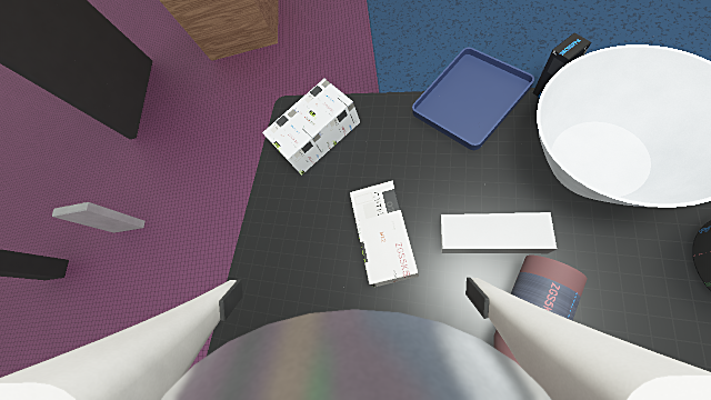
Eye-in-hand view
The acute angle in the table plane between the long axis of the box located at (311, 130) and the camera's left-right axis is 41 deg.
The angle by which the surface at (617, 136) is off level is 0 deg.
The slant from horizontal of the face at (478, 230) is 0 deg.
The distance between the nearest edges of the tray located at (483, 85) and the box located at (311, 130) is 61 mm.
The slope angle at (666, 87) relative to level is 67 deg.
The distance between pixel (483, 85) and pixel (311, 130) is 195 mm.
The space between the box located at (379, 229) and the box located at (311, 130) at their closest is 70 mm.
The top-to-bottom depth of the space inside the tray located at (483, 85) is 8 mm.
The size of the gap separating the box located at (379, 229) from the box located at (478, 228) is 26 mm.
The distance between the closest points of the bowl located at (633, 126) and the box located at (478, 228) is 26 mm.
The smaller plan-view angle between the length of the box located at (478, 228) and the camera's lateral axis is 3 deg.
